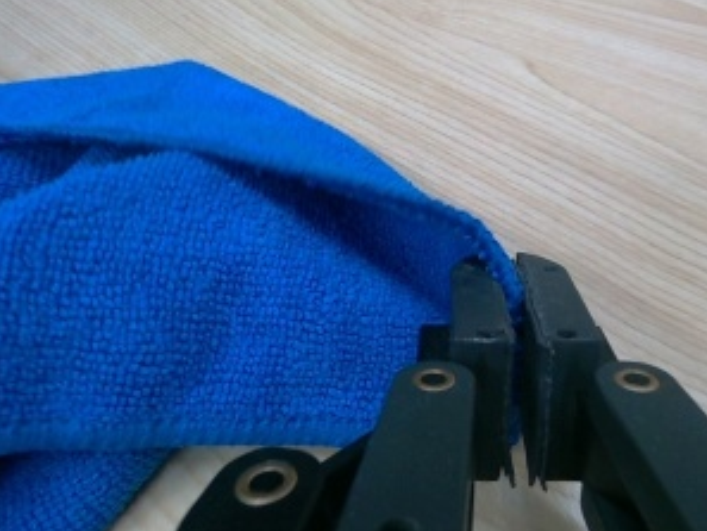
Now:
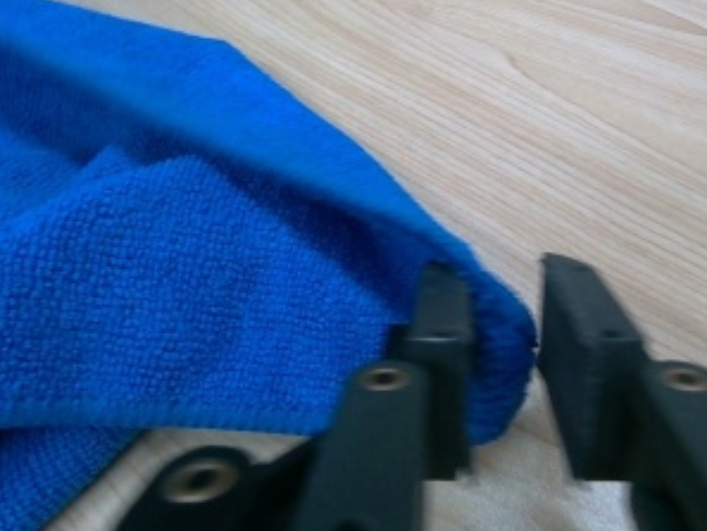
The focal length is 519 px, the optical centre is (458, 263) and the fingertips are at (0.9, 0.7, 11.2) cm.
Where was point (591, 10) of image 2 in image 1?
[615, 9]
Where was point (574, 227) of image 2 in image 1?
[609, 251]
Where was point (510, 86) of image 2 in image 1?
[530, 95]
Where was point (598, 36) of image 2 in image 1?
[624, 37]
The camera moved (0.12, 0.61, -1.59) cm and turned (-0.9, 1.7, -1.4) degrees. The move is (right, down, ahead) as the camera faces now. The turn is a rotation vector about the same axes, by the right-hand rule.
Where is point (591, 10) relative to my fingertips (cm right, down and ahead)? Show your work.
Same point in image 1: (615, 9)
Lens distortion: small
With the camera's turn undone = (615, 9) rotated by (0.9, -1.7, 1.4) degrees = (606, 5)
Disparity in x = 606 - 591 = 15 px
Pixels from centre = 606 - 458 = 148 px
Depth = (focal length * move right - pixels from centre * move ahead) / disparity = (519 * 0.12 - 148 * (-1.59)) / 15 = (62.28 - (-235.32)) / 15 = 297.6 / 15 = 19.8 cm
Right of the camera = (x - centre x) * depth / focal length = (591 - 458) * 19.8 / 519 = 5.1 cm
Down from the camera = (y - centre y) * depth / focal length = (10 - 263) * 19.8 / 519 = -9.7 cm
Offset = (right, down, depth) - fingertips = (5.1, -9.7, 19.8) - (0.9, 0.7, 11.2) = (4.2, -10.4, 8.6) cm
Would the fingertips close on that exact spot? no
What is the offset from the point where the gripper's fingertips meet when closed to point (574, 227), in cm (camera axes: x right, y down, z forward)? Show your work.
Same point in image 1: (609, 251)
Lens distortion: small
With the camera's turn undone = (609, 251) rotated by (0.9, -1.7, 1.4) degrees = (593, 246)
Disparity in x = 593 - 574 = 19 px
Pixels from centre = 593 - 458 = 135 px
Depth = (focal length * move right - pixels from centre * move ahead) / disparity = (519 * 0.12 - 135 * (-1.59)) / 19 = (62.28 - (-214.65)) / 19 = 276.93 / 19 = 14.6 cm
Right of the camera = (x - centre x) * depth / focal length = (574 - 458) * 14.6 / 519 = 3.3 cm
Down from the camera = (y - centre y) * depth / focal length = (227 - 263) * 14.6 / 519 = -1.0 cm
Offset = (right, down, depth) - fingertips = (3.3, -1.0, 14.6) - (0.9, 0.7, 11.2) = (2.4, -1.7, 3.4) cm
Would the fingertips close on that exact spot? no
